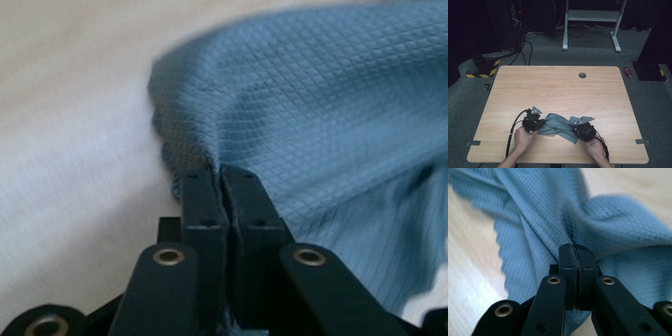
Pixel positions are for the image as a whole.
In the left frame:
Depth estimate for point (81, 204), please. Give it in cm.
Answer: 11.8 cm
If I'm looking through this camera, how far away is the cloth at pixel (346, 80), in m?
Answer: 0.132 m
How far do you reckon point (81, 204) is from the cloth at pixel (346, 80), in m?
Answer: 0.098 m
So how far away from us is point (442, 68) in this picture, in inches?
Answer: 5.9 in
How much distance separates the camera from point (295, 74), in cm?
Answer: 12.7 cm
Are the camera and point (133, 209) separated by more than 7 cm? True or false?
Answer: True
